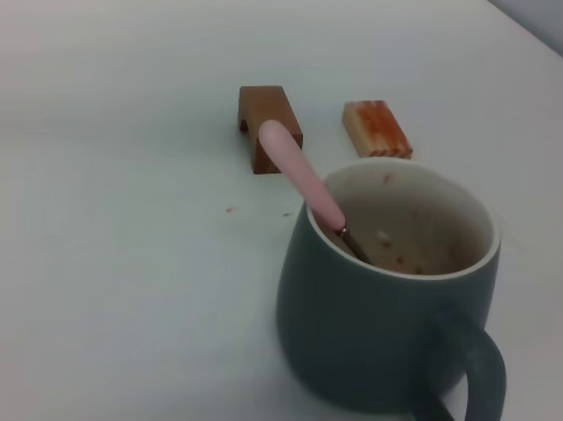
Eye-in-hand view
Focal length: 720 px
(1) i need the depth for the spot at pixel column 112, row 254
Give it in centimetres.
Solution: 38.9 centimetres.
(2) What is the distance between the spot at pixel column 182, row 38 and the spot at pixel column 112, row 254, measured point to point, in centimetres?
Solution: approx 26.2 centimetres
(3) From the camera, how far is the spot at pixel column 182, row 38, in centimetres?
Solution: I'd say 59.3 centimetres.
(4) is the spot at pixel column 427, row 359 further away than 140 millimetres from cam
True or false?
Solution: True
